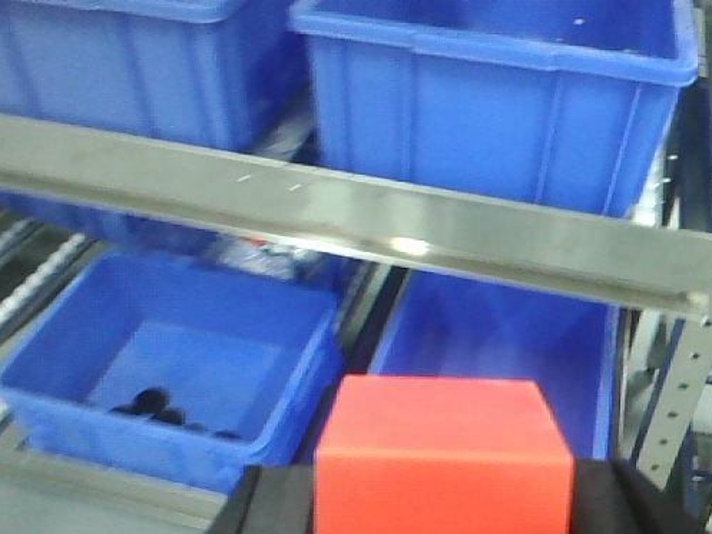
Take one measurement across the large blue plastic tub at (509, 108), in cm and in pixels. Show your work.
Actual size ≈ 33.3 cm
Edge pixels: (317, 108), (672, 108)
Size in pixels = 672 - 317 = 355 px
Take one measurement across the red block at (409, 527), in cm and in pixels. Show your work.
Actual size ≈ 3.4 cm
Edge pixels: (315, 525), (567, 531)
Size in pixels = √((567 - 315)² + (531 - 525)²) = 252 px
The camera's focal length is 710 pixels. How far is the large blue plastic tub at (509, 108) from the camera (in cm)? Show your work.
Depth = focal length × actual size / size in pixels = 710 × 33.3 / 355 = 66.6 cm
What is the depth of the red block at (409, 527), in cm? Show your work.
Depth = focal length × actual size / size in pixels = 710 × 3.4 / 252 = 9.6 cm
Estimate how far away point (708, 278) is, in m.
0.69
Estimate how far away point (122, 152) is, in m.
0.74
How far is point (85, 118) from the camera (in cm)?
75.2
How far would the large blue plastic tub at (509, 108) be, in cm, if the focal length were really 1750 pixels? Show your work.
Depth = focal length × actual size / size in pixels = 1750 × 33.3 / 355 = 164.2 cm
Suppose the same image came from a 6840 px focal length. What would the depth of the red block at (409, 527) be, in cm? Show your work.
Depth = focal length × actual size / size in pixels = 6840 × 3.4 / 252 = 92.3 cm
